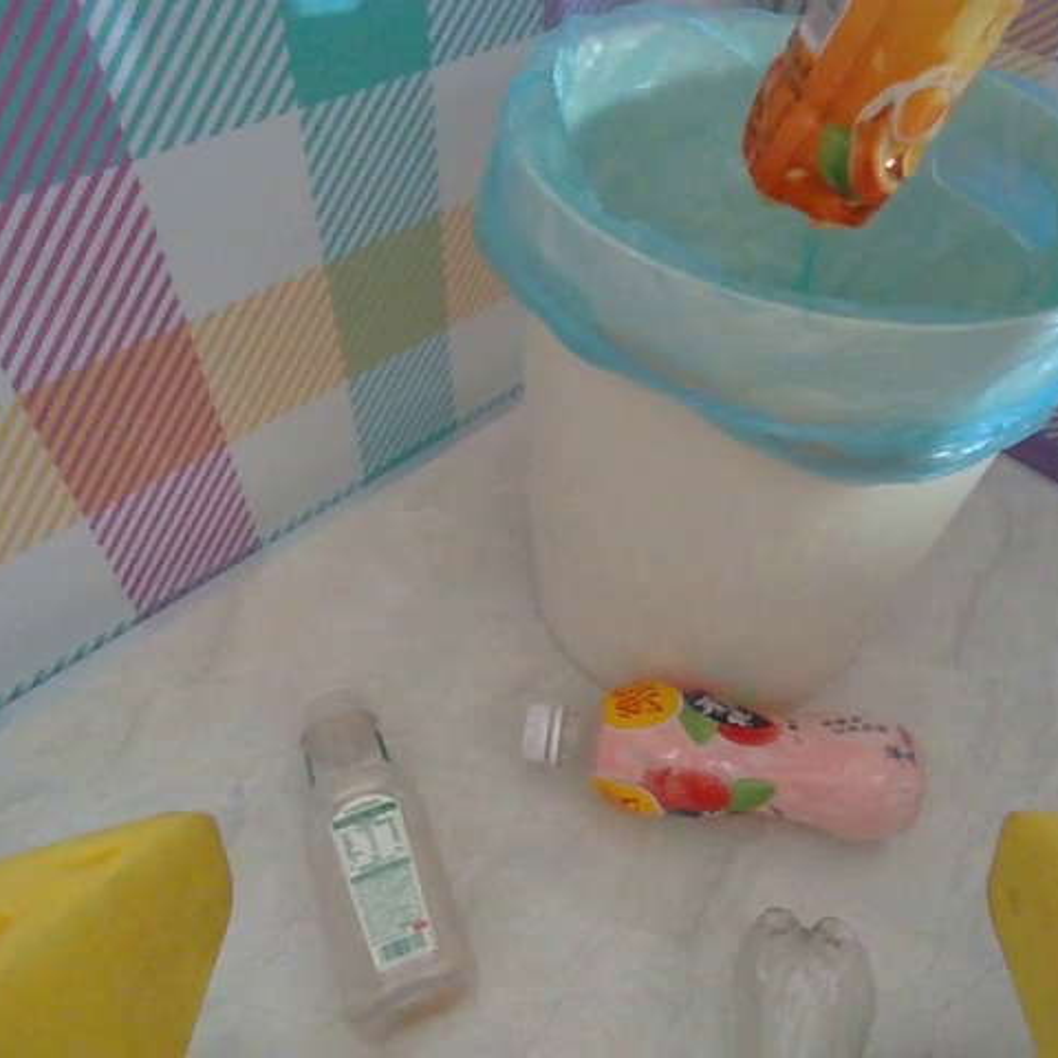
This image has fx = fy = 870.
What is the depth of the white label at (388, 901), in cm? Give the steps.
Actual span: about 7.4 cm
Edge pixels: (359, 798), (405, 959)
Apparent span = sqrt((405 - 359)^2 + (959 - 798)^2) = 167 px
Distance from the camera = focal length * actual span / apparent span = 870 * 7.4 / 167 = 38.6 cm
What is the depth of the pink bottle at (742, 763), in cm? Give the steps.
Actual span: about 16.8 cm
Edge pixels: (595, 738), (923, 795)
Apparent span = sqrt((923 - 595)^2 + (795 - 738)^2) = 333 px
Distance from the camera = focal length * actual span / apparent span = 870 * 16.8 / 333 = 43.9 cm
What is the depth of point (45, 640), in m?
0.497
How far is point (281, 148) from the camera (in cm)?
43.9
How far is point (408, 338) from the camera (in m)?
0.588
